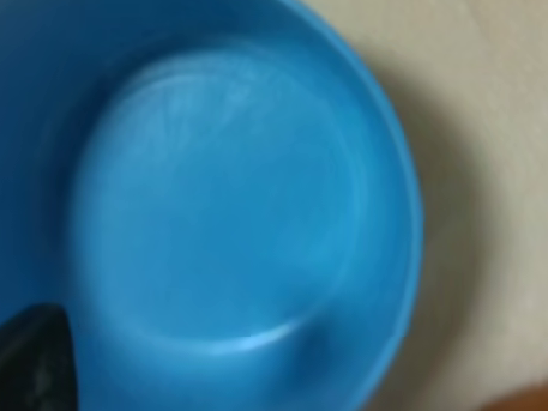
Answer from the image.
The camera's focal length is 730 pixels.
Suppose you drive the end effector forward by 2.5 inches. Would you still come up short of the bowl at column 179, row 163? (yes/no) yes
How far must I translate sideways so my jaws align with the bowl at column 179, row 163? Something like 1.6 inches to the left.
